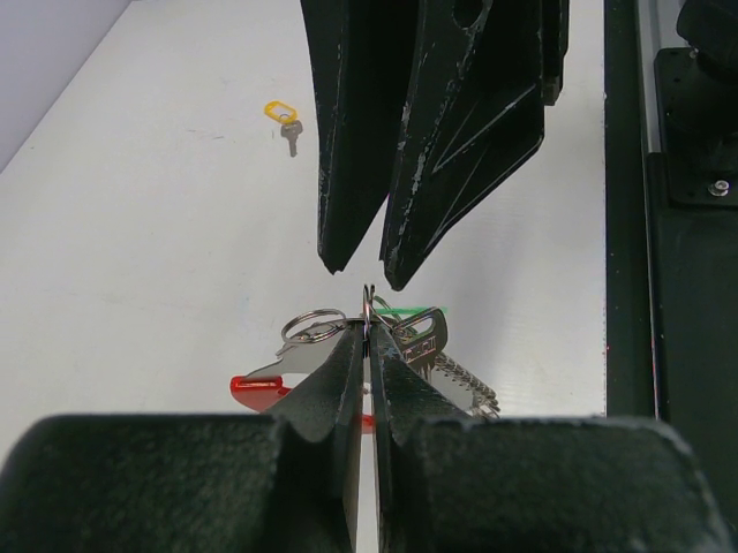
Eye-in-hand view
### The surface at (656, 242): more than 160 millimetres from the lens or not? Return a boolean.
true

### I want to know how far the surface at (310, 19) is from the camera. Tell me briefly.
Depth: 137 millimetres.

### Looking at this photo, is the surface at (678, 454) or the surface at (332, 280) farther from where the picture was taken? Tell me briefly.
The surface at (332, 280), by depth.

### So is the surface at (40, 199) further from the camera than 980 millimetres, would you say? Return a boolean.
false

